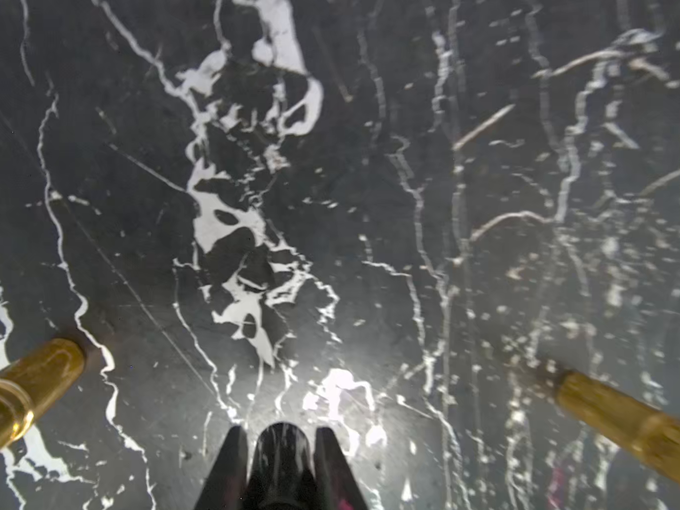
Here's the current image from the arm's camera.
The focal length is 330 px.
Estimate how far pixel x=324, y=505 lies from the glossy black cap at x=279, y=475 in the physical scene. Give it in centimetres.
1.5 cm
Check whether the distance from the camera to the glossy black cap at x=279, y=475 is below 5 cm.
no
Guess how far pixel x=615, y=333 is from the lens. Give it in centimetres.
17.6 cm
How far is pixel x=615, y=400 to pixel x=362, y=126? Give it in centimetres.
14.4 cm
Give me the depth of pixel x=16, y=402. Give it in centimetres.
8.3 cm
